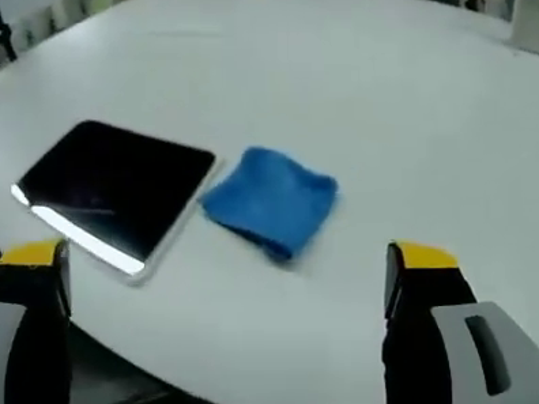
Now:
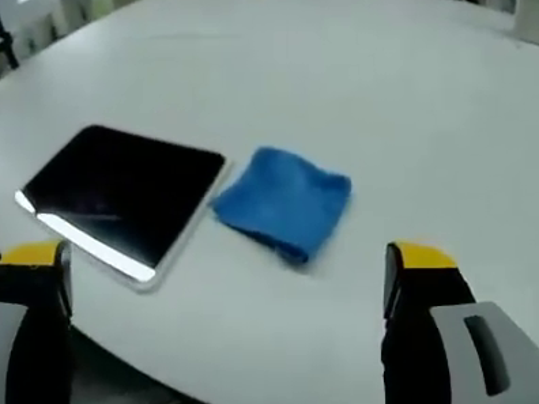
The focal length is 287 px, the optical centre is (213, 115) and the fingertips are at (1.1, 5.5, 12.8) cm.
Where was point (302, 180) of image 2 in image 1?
[291, 179]
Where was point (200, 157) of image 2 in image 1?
[191, 154]
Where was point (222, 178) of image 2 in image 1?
[212, 176]
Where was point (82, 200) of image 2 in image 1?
[76, 194]
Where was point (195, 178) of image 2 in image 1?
[185, 175]
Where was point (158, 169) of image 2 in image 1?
[151, 165]
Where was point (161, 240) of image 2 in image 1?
[151, 234]
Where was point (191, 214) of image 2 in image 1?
[181, 209]
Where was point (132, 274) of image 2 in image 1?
[122, 267]
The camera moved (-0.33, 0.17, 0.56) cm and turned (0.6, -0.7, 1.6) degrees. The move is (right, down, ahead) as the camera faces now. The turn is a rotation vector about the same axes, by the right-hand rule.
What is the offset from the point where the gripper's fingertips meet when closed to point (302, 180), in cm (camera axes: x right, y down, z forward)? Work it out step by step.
In image 1: (291, 179)
Lens distortion: small
Without the rotation = (291, 179) rotated by (-0.6, 0.7, -1.6) degrees = (297, 180)
Shift in x = 297 - 302 = -5 px, too small to triangulate
Estimated depth ≈ 24.5 cm
Right of the camera ≈ 8.0 cm
Down from the camera ≈ 5.8 cm
Offset = (right, down, depth) - fingertips = (8.0, 5.8, 24.5) - (1.1, 5.5, 12.8) = (6.9, 0.3, 11.7) cm
Would closing now pinch that exact spot? no
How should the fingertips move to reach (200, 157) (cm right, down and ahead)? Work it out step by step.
In image 1: (191, 154)
Lens distortion: small
Without the rotation = (191, 154) rotated by (-0.6, 0.7, -1.6) degrees = (196, 158)
Shift in x = 196 - 200 = -4 px, too small to triangulate
Estimated depth ≈ 30.6 cm
Right of the camera = (x - centre x) · depth / focal length = (200 - 213) · 30.6 / 287 = -1.4 cm
Down from the camera = (y - centre y) · depth / focal length = (157 - 115) · 30.6 / 287 = 4.5 cm
Offset = (right, down, depth) - fingertips = (-1.4, 4.5, 30.6) - (1.1, 5.5, 12.8) = (-2.5, -1.0, 17.8) cm
Would closing now pinch that exact spot? no
